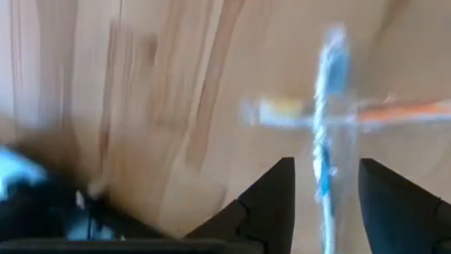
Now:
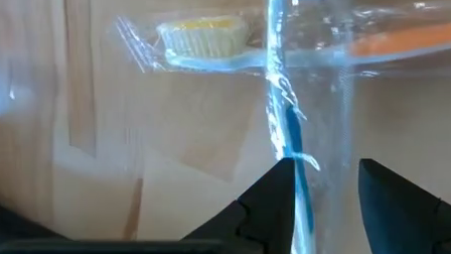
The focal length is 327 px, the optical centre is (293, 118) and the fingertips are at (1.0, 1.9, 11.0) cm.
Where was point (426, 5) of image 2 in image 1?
[392, 98]
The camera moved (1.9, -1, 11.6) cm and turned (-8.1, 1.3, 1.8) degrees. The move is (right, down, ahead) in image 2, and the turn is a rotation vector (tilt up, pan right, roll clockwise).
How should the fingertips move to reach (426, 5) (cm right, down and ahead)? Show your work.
Same point in image 1: (392, 98)
Lens distortion: small
With the camera's turn undone = (392, 98) rotated by (8.1, -1.3, -1.8) degrees = (384, 48)
Parallax in y = 48 - 5 = 43 px
Pixels from centre = 48 - 118 = -70 px
Depth = (focal length · move down - pixels from centre · move ahead) / parallax = (327 · (-1) - (-70) · 11.6) / 43 = (-327 - (-812)) / 43 = 485 / 43 = 11.3 cm
Right of the camera = (x - centre x) · depth / focal length = (426 - 293) · 11.3 / 327 = 4.6 cm
Down from the camera = (y - centre y) · depth / focal length = (5 - 118) · 11.3 / 327 = -3.9 cm
From the fingertips = (right, down, depth) - fingertips = (4.6, -3.9, 11.3) - (1.0, 1.9, 11.0) = (3.6, -5.8, 0.3) cm
Between the fingers? no
